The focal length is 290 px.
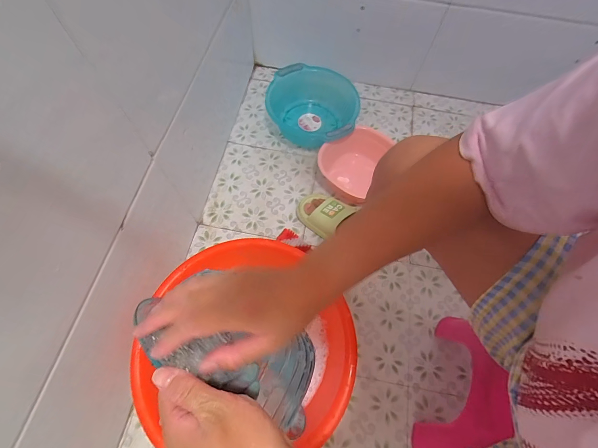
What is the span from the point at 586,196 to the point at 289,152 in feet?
2.761

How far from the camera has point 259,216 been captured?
851 mm

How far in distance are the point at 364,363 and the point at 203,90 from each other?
98.5 cm

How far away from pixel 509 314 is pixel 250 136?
0.876 metres

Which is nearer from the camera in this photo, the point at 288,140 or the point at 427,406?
the point at 427,406

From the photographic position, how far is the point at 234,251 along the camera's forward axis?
1.766 feet

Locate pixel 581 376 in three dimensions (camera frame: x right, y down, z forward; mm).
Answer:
(192, 104, 195)

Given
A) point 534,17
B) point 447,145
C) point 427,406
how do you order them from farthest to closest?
1. point 534,17
2. point 427,406
3. point 447,145

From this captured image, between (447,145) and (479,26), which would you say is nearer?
(447,145)

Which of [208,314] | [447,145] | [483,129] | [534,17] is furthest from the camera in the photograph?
[534,17]

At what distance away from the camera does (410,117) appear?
1059 mm

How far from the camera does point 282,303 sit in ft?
0.773

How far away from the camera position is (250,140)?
98.9cm

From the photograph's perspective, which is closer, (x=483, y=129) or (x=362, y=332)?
(x=483, y=129)

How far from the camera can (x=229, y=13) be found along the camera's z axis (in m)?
1.017

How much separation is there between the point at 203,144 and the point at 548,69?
1.177m

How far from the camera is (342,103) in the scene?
1.052m

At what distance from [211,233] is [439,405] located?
28.16 inches

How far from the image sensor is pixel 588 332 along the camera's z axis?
0.189 meters

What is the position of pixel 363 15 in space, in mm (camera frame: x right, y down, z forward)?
(213, -686, 947)

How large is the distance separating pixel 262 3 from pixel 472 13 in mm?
695

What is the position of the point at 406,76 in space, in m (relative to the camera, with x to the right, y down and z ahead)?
(0.438, -0.603, 1.176)

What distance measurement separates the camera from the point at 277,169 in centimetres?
93.3
